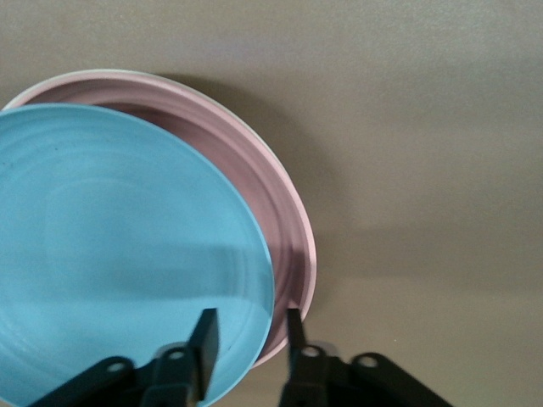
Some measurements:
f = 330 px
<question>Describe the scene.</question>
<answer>A light blue round plate overlaps a pink round dish on a plain beige-grey surface. Two black gripper fingers reach in from the bottom edge. The rest of the surface is empty apart from soft shadows.</answer>
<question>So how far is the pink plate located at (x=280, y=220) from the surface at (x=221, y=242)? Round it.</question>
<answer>4 centimetres</answer>
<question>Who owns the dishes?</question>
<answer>I can't tell who owns them from the photo.</answer>
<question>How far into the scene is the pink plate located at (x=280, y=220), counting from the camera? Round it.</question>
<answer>18 centimetres</answer>
